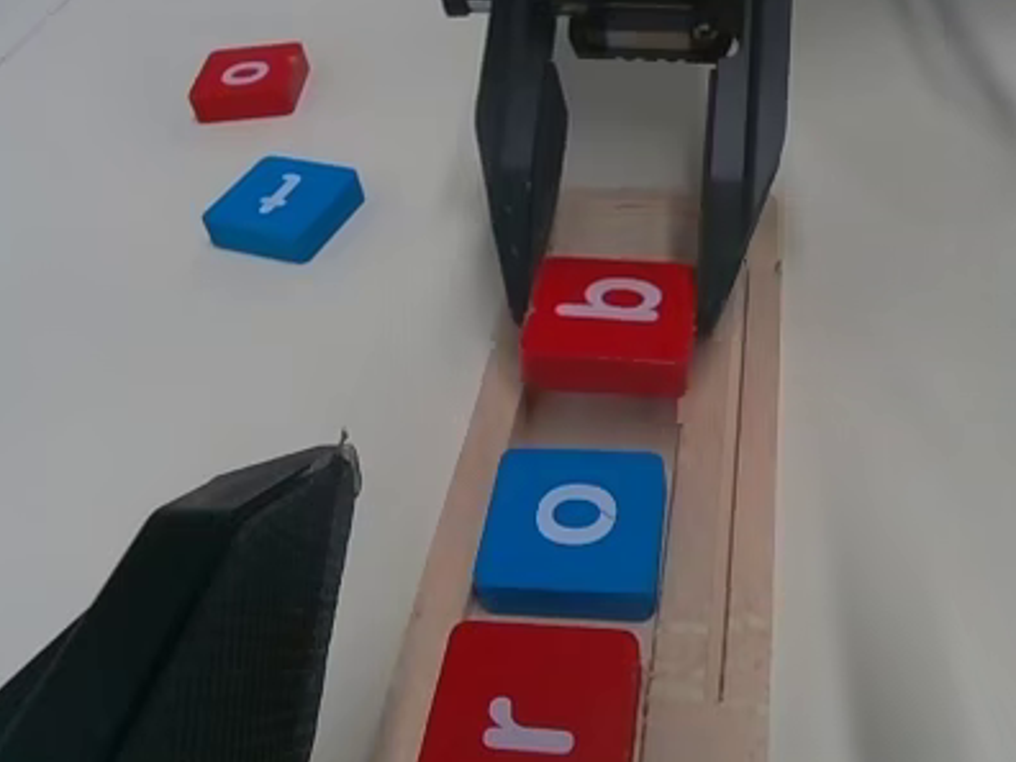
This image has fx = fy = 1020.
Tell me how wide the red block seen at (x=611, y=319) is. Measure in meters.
approx. 0.034 metres
